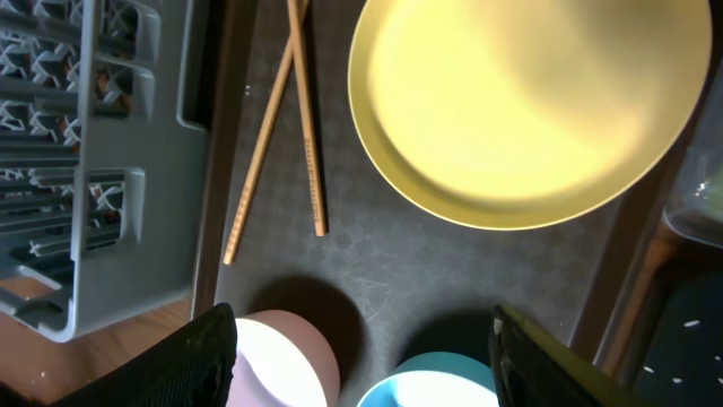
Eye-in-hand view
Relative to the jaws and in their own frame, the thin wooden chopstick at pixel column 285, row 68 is six centimetres to the left, five centimetres up and twenty-two centimetres forward.
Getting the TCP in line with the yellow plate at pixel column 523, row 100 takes ten centimetres to the right and four centimetres up.
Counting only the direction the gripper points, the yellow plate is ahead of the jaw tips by fifteen centimetres.
